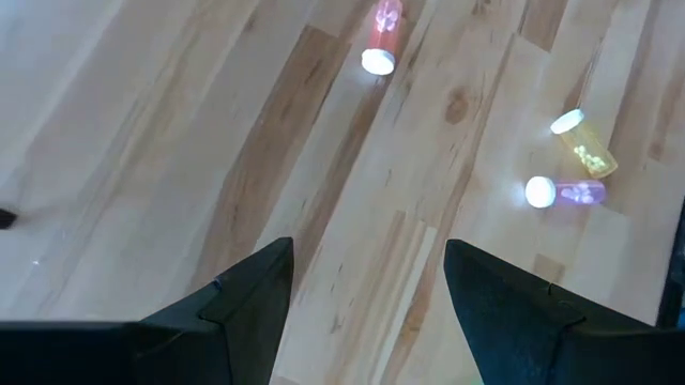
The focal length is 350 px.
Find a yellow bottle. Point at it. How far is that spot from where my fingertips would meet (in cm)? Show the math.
Where the fingertips would meet: at (376, 255), depth ≈ 11.0 cm
Yellow bottle: at (569, 127), depth ≈ 31.9 cm
Ahead = object depth − fingertip depth = 31.9 − 11.0 = 20.9 cm
Right of the fingertips ≈ 19.9 cm
Down from the fingertips ≈ -8.2 cm
Distance = √(ahead² + right² + down²) = √(20.9² + 19.9² + (-8.2)²) = 30.0 cm
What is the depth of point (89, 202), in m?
0.251
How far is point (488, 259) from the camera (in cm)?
9.0
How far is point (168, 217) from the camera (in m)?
0.259
